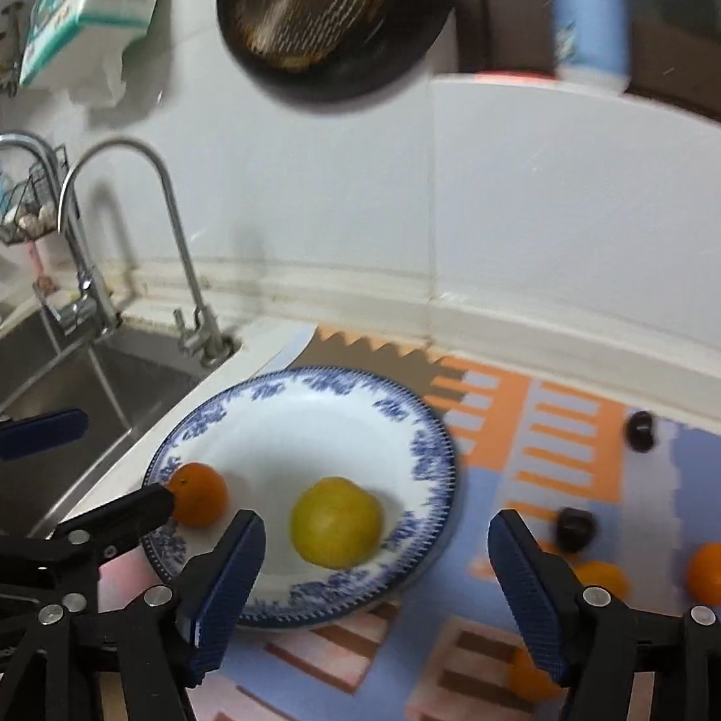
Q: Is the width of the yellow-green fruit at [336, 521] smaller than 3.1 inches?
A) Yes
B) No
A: A
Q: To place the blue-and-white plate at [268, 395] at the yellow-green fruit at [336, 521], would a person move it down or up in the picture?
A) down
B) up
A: A
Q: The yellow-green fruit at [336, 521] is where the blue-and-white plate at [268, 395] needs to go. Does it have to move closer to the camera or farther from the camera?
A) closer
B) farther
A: A
